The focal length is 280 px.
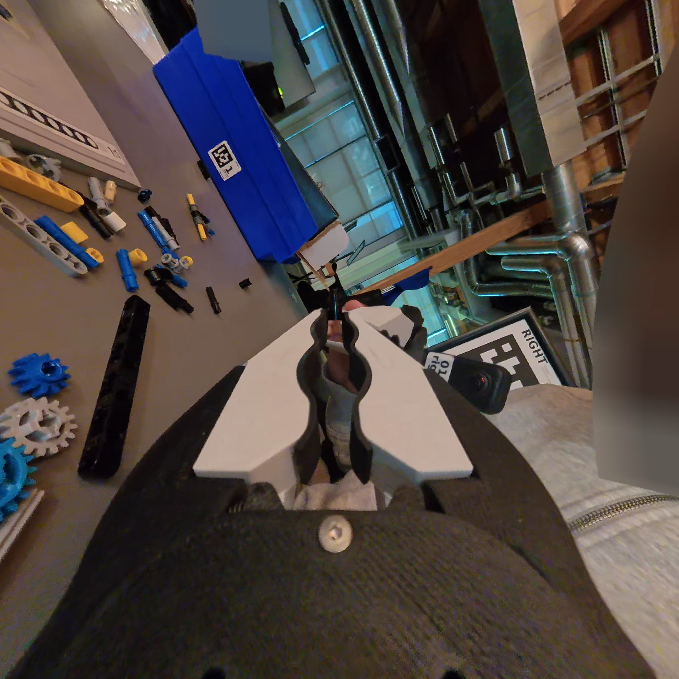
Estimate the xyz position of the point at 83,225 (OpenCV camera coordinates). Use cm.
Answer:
(-12.5, -5.6, 14.0)

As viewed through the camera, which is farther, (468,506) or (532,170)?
(532,170)

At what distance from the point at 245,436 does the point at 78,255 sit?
0.121 meters

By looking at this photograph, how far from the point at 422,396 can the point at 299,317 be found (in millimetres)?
465

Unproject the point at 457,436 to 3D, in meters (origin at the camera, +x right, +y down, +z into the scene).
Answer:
(0.030, 0.025, 0.072)

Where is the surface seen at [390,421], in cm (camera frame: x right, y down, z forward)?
(1.4, 2.2, 7.6)

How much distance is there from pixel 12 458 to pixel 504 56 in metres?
3.282

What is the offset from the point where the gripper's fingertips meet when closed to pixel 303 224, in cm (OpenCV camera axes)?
(-5.1, -14.8, 24.8)

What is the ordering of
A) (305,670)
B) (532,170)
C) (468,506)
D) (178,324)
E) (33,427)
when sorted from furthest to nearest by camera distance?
(532,170)
(178,324)
(33,427)
(468,506)
(305,670)

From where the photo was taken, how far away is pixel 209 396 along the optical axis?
0.083 m

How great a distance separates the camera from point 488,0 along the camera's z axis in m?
2.081

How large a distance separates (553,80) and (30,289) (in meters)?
3.095

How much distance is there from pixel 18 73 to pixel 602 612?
278 millimetres

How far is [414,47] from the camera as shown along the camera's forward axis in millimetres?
3842

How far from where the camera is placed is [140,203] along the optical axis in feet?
0.651

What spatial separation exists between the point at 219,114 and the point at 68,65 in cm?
21.3

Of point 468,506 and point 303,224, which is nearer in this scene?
point 468,506

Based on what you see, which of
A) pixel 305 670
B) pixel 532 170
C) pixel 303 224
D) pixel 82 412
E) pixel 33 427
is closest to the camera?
pixel 305 670

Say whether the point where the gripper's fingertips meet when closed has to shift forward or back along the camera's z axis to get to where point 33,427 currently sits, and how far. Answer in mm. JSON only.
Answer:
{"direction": "back", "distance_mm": 74}

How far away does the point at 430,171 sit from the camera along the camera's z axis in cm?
481.0

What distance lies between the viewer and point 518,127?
2.276 meters

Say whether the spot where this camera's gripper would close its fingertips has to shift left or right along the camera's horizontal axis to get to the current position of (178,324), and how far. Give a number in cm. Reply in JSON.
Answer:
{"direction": "left", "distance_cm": 9.9}

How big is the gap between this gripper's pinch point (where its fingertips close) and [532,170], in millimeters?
3027

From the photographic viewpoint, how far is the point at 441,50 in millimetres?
3533

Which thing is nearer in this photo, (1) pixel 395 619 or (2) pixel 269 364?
(1) pixel 395 619

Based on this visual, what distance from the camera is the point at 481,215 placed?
3.894 metres

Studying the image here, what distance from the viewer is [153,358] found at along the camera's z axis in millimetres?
143
